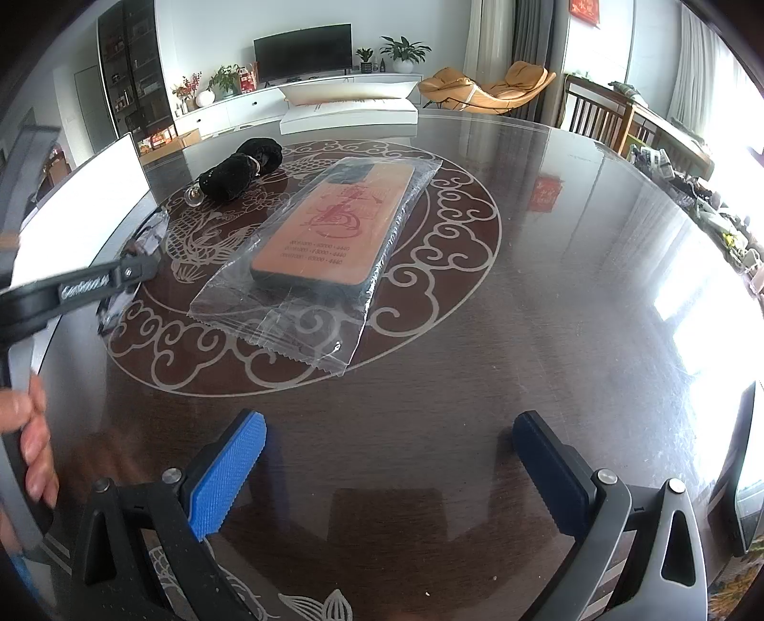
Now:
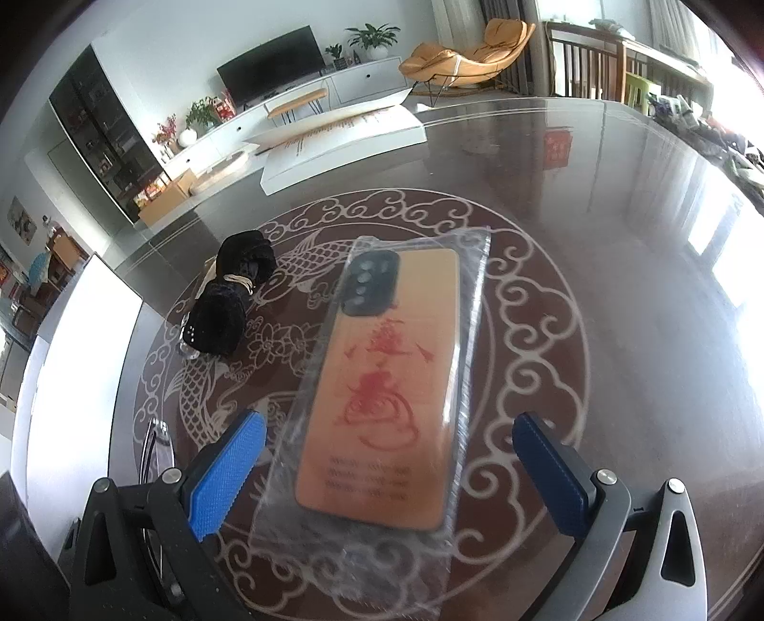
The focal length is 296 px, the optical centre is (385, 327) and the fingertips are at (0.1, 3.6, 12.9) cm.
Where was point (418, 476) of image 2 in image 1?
[354, 251]
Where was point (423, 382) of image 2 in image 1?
[372, 211]
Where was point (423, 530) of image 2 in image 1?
[349, 288]
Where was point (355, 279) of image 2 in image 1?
[339, 168]
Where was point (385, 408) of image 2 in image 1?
[341, 219]
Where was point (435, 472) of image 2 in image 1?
[367, 251]
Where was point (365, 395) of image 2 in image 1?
[328, 213]
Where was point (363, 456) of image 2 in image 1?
[316, 240]
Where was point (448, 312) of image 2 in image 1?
[399, 185]
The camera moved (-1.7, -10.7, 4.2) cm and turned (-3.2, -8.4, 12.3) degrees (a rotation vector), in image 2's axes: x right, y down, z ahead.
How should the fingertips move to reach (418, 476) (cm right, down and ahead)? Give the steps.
Same point in image 1: (354, 251)
Lens distortion: small
Corrected for the turn = (354, 251) rotated by (3.2, 8.4, -12.3) degrees = (380, 238)
Disparity in y = 238 - 476 = -238 px
Pixels from centre = 238 - 327 = -89 px
Depth = (focal length * move down - pixels from centre * move ahead) / disparity = (296 * (-10.7) - (-89) * 4.2) / (-238) = (-3167.2 - (-373.8)) / (-238) = -2793.4 / (-238) = 11.7 cm
Right of the camera ~ 1.4 cm
Down from the camera ~ 6.4 cm
Offset = (right, down, depth) - fingertips = (1.4, 6.4, 11.7) - (0.1, 3.6, 12.9) = (1.3, 2.8, -1.2) cm
Between the fingers? no
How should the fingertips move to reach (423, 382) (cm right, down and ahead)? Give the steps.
Same point in image 1: (372, 211)
Lens distortion: small
Corrected for the turn = (372, 211) rotated by (3.2, 8.4, -12.3) degrees = (389, 193)
Disparity in y = 193 - 382 = -189 px
Pixels from centre = 193 - 327 = -134 px
Depth = (focal length * move down - pixels from centre * move ahead) / disparity = (296 * (-10.7) - (-134) * 4.2) / (-189) = (-3167.2 - (-562.8)) / (-189) = -2604.4 / (-189) = 13.8 cm
Right of the camera = (x - centre x) * depth / focal length = (423 - 385) * 13.8 / 296 = 1.8 cm
Down from the camera = (y - centre y) * depth / focal length = (382 - 327) * 13.8 / 296 = 2.6 cm
Offset = (right, down, depth) - fingertips = (1.8, 2.6, 13.8) - (0.1, 3.6, 12.9) = (1.7, -1.0, 0.9) cm
Between the fingers? maybe
